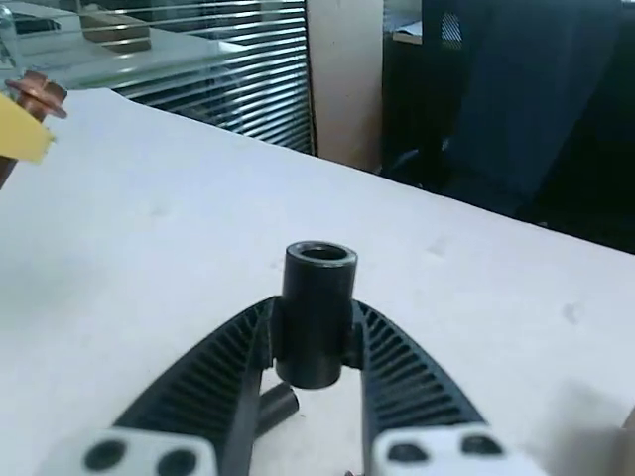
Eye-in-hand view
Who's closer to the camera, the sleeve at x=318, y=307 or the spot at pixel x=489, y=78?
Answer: the sleeve at x=318, y=307
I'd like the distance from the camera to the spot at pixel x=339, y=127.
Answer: roughly 193.7 cm
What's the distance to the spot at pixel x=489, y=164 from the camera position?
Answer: roughly 58.1 cm
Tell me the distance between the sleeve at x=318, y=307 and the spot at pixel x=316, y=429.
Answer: roughly 15.2 cm
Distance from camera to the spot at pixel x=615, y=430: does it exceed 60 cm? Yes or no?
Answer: no
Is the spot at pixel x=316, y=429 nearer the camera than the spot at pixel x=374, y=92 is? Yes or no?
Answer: yes
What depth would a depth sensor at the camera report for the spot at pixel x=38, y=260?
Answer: roughly 36.4 cm
